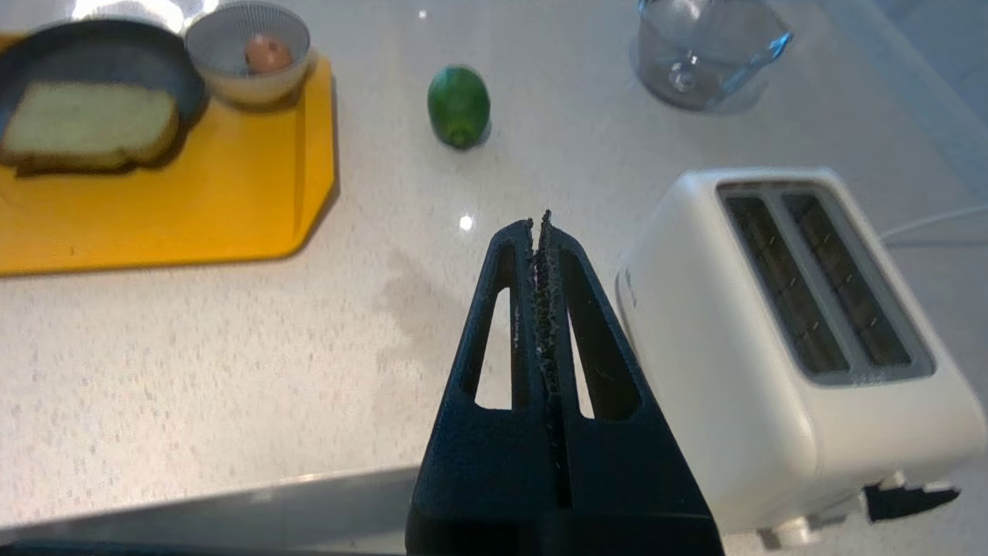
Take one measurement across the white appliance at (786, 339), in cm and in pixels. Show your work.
True span ≈ 21.7 cm
Edges: (704, 170), (861, 491)
Span in the image = √((861 − 704)² + (491 − 170)²) = 357 px
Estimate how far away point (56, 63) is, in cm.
55.2
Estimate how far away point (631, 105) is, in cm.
64.5
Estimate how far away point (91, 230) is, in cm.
48.1
